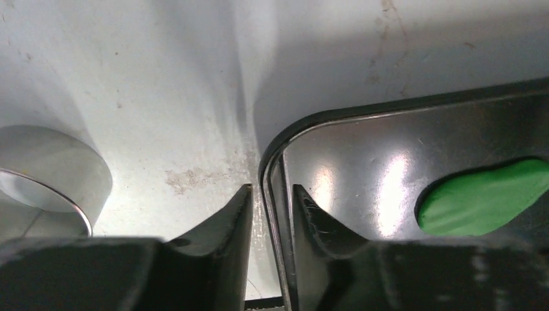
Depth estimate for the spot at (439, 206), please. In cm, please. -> 21.0 cm
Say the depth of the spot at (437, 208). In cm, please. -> 21.2 cm
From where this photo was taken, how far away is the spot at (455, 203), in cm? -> 21.1 cm
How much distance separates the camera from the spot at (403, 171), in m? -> 0.191 m
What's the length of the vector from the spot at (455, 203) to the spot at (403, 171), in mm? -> 59 mm
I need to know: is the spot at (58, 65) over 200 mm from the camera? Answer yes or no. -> no
